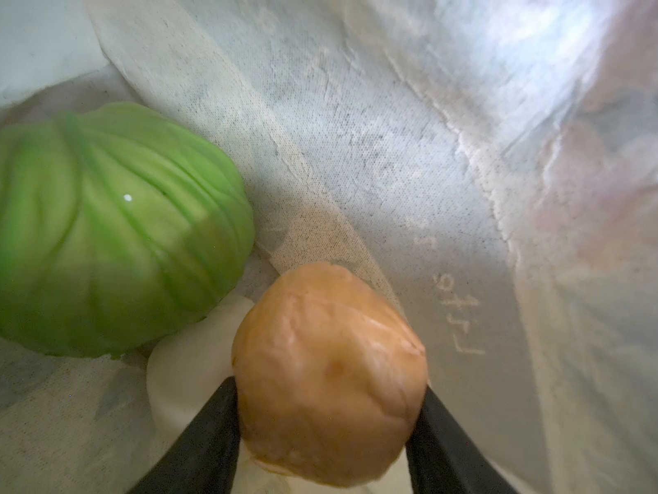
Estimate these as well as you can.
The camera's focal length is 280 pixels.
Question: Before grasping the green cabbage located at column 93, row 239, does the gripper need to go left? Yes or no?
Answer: Yes.

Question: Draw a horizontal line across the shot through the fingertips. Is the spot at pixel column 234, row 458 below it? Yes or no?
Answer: Yes.

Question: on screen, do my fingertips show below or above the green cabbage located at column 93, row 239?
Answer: Below.

